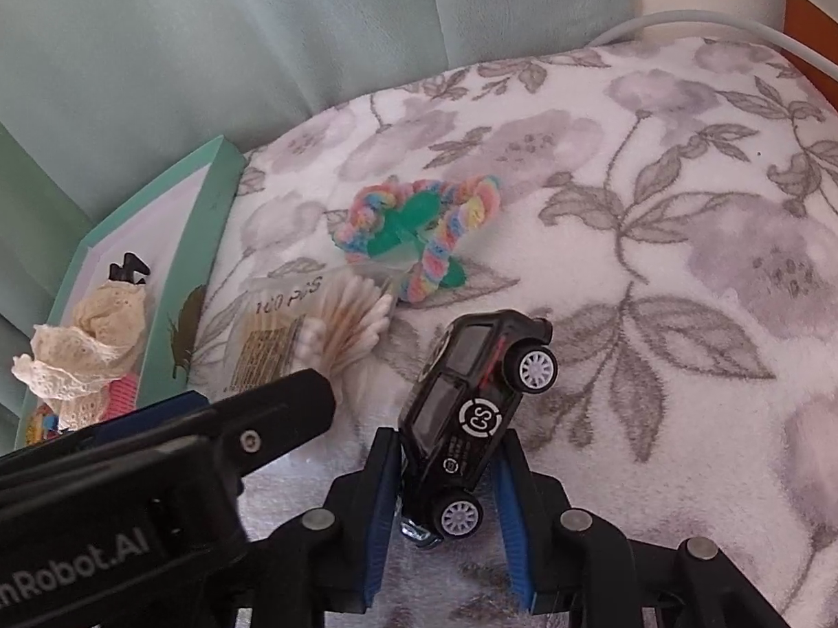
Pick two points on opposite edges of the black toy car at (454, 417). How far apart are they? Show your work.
Real size ~ 2.8 cm
Endpoints: (410, 395), (500, 441)
Size in pixels = sqrt((500 - 410)**2 + (441 - 395)**2) = 101 px
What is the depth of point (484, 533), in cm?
11.6
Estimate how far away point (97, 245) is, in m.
0.323
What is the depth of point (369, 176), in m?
0.216
